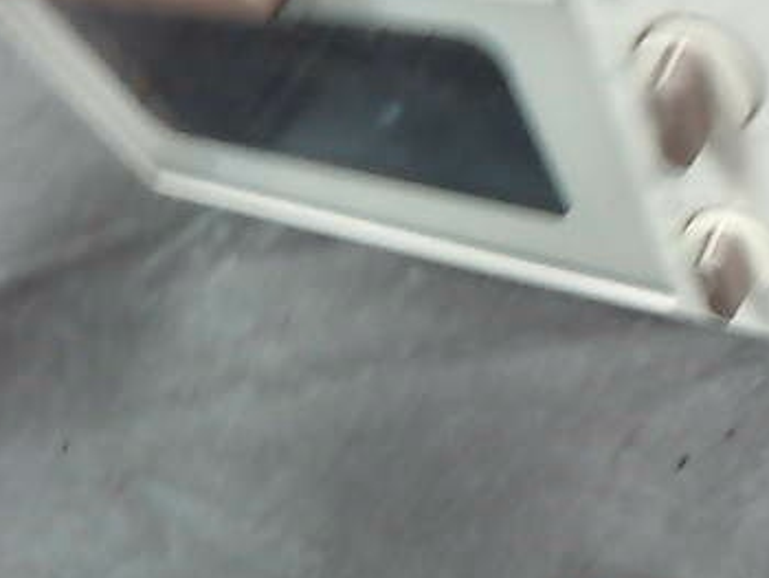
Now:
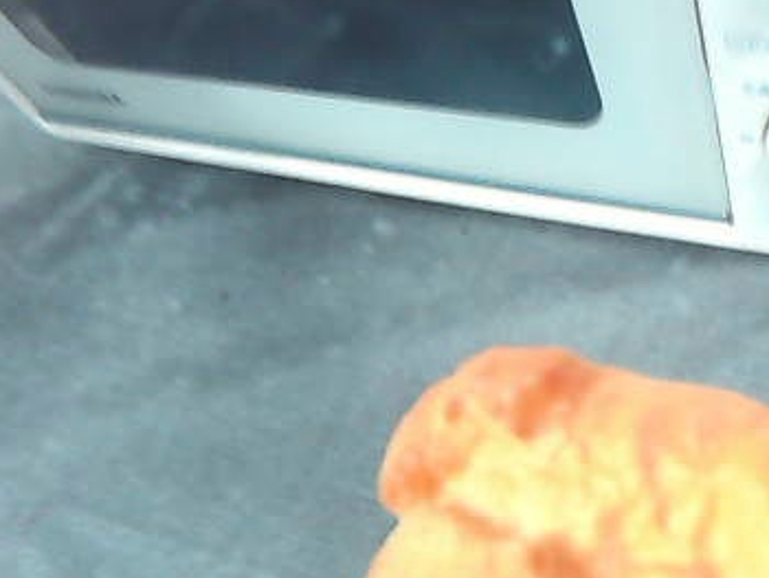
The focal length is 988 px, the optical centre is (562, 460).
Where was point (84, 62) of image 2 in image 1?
[189, 136]
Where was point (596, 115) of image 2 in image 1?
[567, 210]
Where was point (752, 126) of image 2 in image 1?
[674, 230]
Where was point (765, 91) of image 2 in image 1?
[680, 205]
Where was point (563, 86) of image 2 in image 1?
[541, 187]
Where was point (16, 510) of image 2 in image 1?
[109, 479]
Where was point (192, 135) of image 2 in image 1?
[272, 191]
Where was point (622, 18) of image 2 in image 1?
[579, 143]
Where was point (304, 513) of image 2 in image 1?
[330, 497]
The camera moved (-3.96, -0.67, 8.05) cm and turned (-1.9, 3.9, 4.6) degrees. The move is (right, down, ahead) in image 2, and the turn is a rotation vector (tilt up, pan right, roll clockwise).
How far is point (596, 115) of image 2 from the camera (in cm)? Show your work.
Match in image 1: (567, 210)
Lens distortion: small
Corrected for the turn = (567, 210) rotated by (1.9, -3.9, -4.6) degrees = (478, 177)
Shift in x = 478 - 596 = -118 px
Pixels from centre = 478 - 562 = -84 px
Depth = (focal length * move right - pixels from centre * move ahead) / shift = (988 * (-3.96) - (-84) * 8.05) / (-118) = (-3912.48 - (-676.2)) / (-118) = -3236.28 / (-118) = 27.4 cm
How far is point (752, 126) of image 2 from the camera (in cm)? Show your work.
Match in image 1: (674, 230)
Lens distortion: small
Corrected for the turn = (674, 230) rotated by (1.9, -3.9, -4.6) degrees = (587, 191)
Shift in x = 587 - 752 = -165 px
Pixels from centre = 587 - 562 = 25 px
Depth = (focal length * move right - pixels from centre * move ahead) / shift = (988 * (-3.96) - 25 * 8.05) / (-165) = (-3912.48 - 201.25) / (-165) = -4113.73 / (-165) = 24.9 cm
